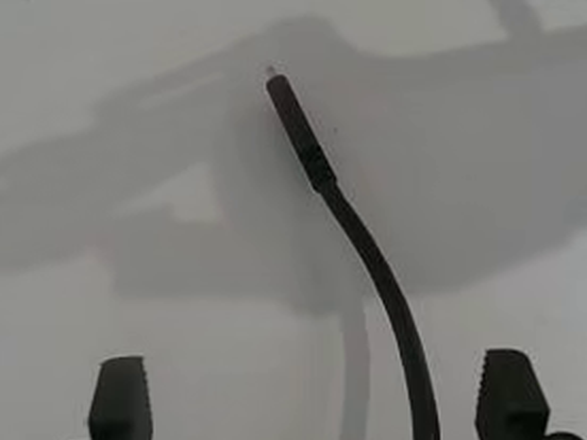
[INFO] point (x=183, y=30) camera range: 333 mm
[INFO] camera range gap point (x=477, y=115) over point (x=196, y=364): 57 mm
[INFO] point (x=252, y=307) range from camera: 260 mm
